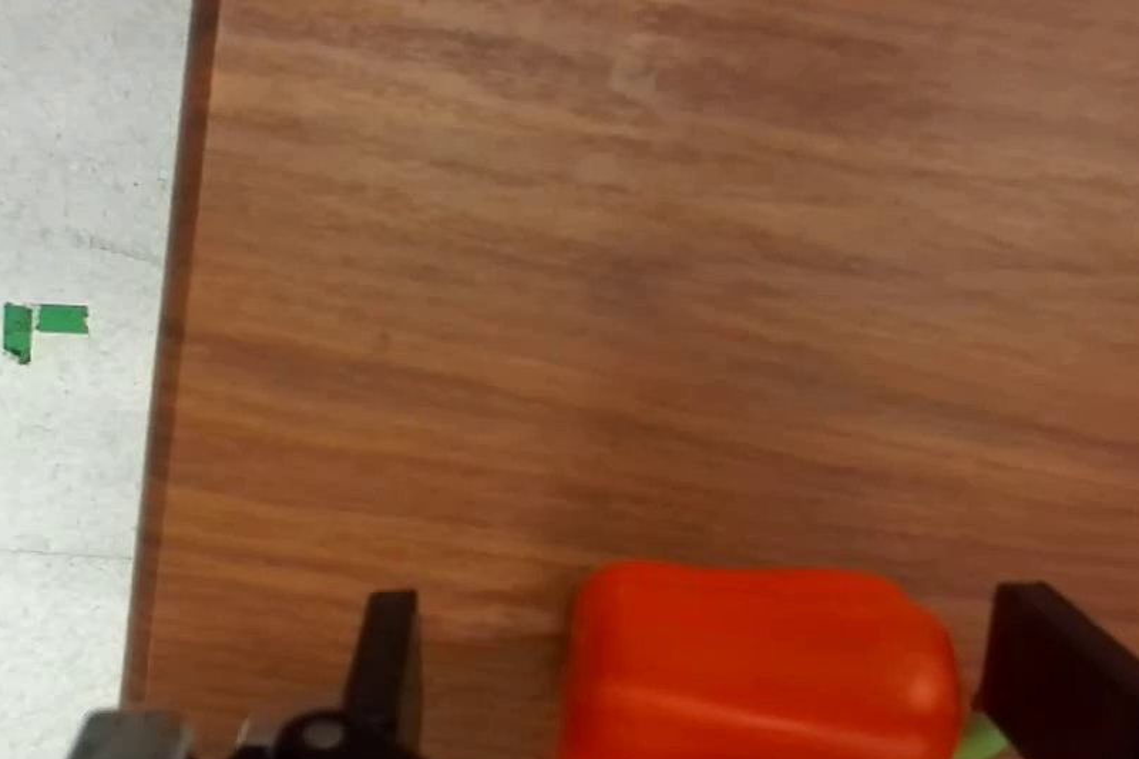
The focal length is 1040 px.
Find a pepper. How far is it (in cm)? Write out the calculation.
Location: (763, 698)
Opposite edges: (561, 700), (964, 718)
Size in pixels = √((964 − 561)² + (718 − 700)²) = 403 px
True size ≈ 6.0 cm
Depth = focal length × true size ÷ size in pixels = 1040 × 6.0 ÷ 403 = 15.5 cm
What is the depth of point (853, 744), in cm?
15.2
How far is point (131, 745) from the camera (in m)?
0.11
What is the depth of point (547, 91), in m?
0.18
